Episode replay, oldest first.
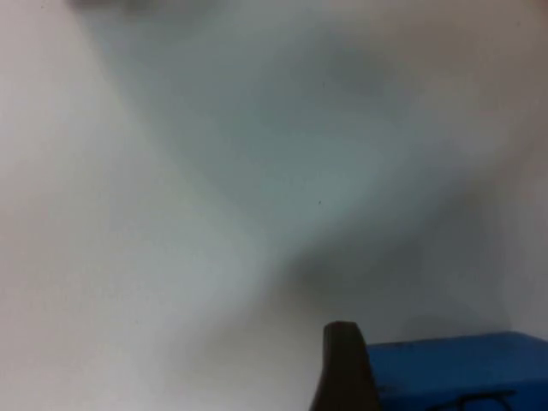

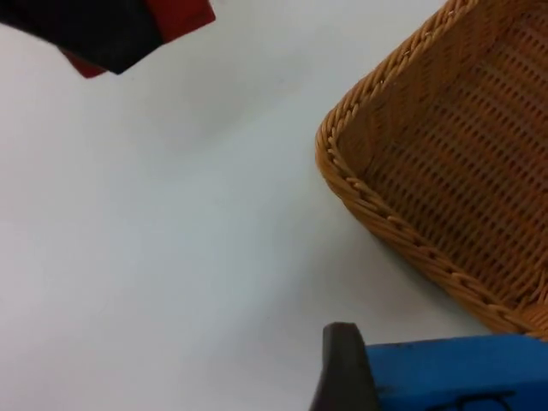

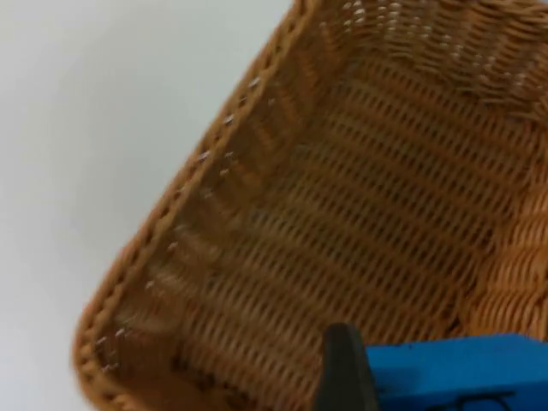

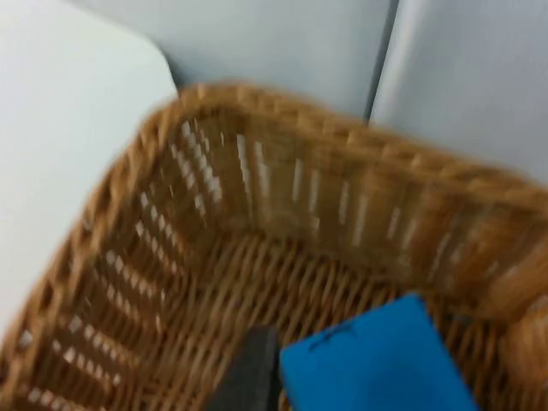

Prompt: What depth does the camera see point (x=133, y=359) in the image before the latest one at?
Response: About 10.0 in.

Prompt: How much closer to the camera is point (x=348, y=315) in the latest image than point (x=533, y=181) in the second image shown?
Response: 5.3 in.

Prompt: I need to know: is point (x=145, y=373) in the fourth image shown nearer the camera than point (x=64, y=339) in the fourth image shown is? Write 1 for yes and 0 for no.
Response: 0

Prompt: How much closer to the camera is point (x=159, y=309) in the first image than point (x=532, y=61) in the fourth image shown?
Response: 1.7 in.

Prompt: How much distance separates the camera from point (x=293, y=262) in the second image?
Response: About 13.4 in.

